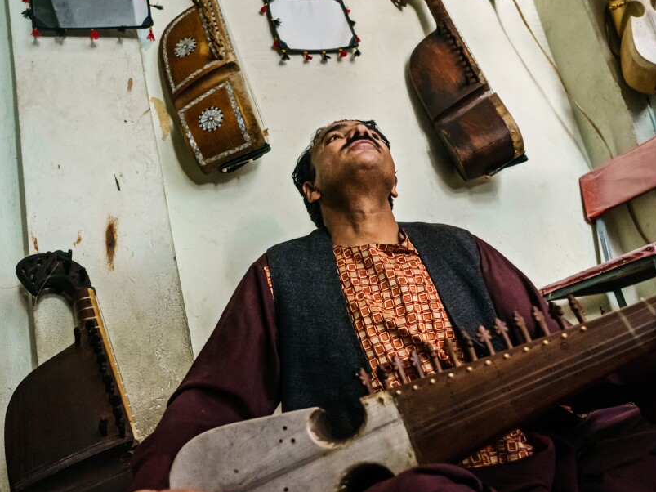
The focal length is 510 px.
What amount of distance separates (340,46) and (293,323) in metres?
1.88

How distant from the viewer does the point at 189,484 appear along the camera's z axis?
0.87 m

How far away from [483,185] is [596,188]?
634 mm

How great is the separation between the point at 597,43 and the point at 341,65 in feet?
4.98

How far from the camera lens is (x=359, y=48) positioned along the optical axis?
9.22ft

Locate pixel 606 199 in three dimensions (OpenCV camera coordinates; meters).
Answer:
(1.48, -0.25, 2.80)

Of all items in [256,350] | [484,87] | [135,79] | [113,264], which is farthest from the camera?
[484,87]

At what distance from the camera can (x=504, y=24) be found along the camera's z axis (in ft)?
10.7

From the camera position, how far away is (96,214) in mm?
1766

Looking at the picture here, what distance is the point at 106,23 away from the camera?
6.92 ft

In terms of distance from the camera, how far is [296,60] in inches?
104

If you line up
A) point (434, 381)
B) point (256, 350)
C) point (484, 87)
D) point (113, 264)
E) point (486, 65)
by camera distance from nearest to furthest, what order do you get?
point (434, 381), point (256, 350), point (113, 264), point (484, 87), point (486, 65)

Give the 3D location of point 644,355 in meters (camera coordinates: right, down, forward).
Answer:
(0.64, 0.22, 1.06)

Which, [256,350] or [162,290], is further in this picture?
[162,290]

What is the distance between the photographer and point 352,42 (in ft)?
9.01

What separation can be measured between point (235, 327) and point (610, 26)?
2.96 meters

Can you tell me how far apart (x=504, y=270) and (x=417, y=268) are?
0.93ft

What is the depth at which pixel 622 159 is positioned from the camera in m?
2.71

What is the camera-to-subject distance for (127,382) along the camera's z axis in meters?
1.62

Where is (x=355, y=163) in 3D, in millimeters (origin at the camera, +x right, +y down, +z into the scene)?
(84, -254, 1592)

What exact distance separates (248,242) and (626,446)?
1540 mm

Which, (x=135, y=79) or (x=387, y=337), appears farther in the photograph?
(x=135, y=79)

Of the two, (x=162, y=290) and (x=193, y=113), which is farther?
(x=193, y=113)
